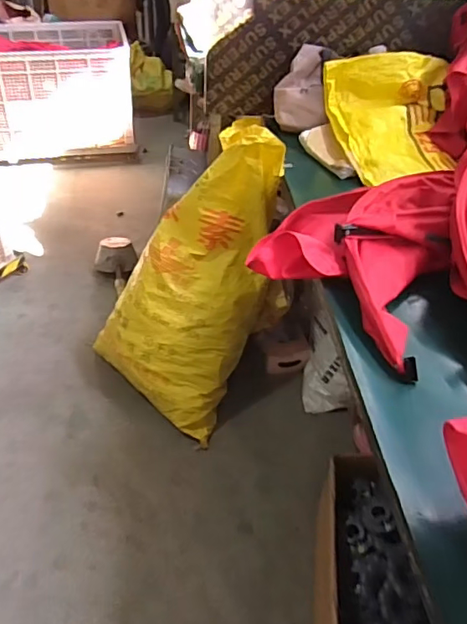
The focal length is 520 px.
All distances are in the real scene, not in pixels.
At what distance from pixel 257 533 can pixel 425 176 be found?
923 mm

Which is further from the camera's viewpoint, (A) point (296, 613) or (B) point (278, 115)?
(B) point (278, 115)

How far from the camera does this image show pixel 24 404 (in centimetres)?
160.5

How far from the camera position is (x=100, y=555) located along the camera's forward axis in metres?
1.28

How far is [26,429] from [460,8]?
1656 millimetres

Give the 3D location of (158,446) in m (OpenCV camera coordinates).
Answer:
(-0.221, 0.391, 1.540)

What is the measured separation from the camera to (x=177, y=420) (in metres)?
1.52

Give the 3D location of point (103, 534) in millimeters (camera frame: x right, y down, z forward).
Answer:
(-327, 556, 1321)

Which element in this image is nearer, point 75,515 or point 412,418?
point 412,418

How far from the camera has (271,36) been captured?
139.9 centimetres

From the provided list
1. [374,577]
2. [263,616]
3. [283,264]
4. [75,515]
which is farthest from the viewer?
[75,515]

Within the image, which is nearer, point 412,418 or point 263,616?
point 412,418

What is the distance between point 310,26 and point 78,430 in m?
1.32

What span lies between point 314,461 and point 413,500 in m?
0.91

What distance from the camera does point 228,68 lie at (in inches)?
56.53

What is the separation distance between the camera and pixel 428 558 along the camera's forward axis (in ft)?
1.82

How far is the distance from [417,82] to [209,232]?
65.3cm

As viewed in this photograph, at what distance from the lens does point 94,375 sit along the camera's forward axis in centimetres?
172.7

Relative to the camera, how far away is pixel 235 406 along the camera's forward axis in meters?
1.69

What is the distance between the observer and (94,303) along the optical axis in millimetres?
2034

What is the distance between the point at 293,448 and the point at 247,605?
0.44m

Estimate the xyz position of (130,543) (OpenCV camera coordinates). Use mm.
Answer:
(-256, 570, 1311)

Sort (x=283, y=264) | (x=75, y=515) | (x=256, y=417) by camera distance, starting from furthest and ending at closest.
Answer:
(x=256, y=417) → (x=75, y=515) → (x=283, y=264)
